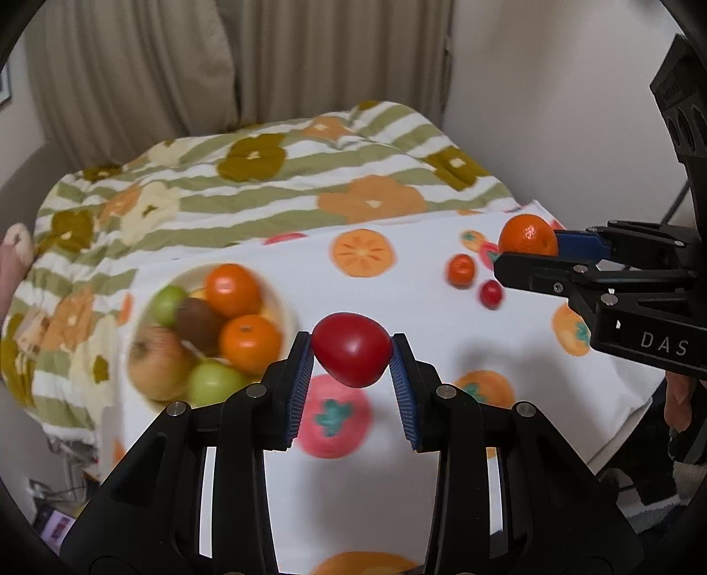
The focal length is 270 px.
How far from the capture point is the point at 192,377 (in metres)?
0.196

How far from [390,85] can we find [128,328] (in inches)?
56.04

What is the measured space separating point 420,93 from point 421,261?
1272mm

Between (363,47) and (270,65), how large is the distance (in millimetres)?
428

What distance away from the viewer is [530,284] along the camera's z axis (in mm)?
117

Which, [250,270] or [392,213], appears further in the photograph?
[392,213]

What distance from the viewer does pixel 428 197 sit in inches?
28.14

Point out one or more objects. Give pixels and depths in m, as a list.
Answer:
- white fruit-printed cloth (397, 301): 0.312 m

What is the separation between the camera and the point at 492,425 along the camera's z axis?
6.3 centimetres

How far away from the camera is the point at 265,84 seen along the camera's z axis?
971 millimetres

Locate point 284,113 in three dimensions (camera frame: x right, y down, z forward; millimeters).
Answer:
(-316, -745, 1109)

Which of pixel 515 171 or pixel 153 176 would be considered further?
pixel 515 171

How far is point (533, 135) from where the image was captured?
0.743 m

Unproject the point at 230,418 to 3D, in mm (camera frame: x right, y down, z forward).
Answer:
(-33, 40, 62)

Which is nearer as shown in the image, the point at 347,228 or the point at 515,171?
the point at 347,228

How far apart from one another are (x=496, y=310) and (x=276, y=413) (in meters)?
0.307

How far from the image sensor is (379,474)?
0.192 meters

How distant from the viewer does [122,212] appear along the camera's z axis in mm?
678
